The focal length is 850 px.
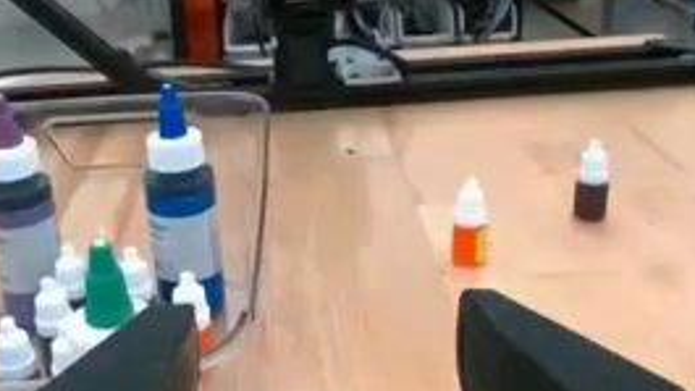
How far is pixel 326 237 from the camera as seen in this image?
512mm

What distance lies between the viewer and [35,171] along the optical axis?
39.7 cm

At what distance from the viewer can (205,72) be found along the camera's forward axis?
797 mm

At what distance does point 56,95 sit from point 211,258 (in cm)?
40.7

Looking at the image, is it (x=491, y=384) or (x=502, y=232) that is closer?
(x=491, y=384)

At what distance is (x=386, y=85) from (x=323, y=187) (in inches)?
7.79

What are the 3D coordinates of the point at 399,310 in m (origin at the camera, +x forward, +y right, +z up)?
(0.429, 0.025, -0.057)

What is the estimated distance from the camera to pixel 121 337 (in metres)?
0.088

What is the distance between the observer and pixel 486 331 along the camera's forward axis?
9.8cm

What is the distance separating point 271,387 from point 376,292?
0.100 metres

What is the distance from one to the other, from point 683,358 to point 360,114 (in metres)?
0.388

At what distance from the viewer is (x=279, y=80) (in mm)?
744

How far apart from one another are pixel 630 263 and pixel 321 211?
7.21 inches

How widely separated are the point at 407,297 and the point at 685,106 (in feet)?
1.286

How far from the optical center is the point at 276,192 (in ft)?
1.873

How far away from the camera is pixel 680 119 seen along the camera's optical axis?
698mm

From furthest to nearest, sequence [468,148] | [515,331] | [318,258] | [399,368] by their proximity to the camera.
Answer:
[468,148], [318,258], [399,368], [515,331]

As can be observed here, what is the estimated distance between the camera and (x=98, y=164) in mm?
637

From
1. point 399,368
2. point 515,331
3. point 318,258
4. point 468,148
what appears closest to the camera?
point 515,331

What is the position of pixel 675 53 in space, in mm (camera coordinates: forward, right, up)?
(805, 294, 129)

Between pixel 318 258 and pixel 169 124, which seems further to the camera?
pixel 318 258

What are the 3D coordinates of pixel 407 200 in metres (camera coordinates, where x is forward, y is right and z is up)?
(0.562, 0.037, -0.003)

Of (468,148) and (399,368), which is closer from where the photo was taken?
(399,368)
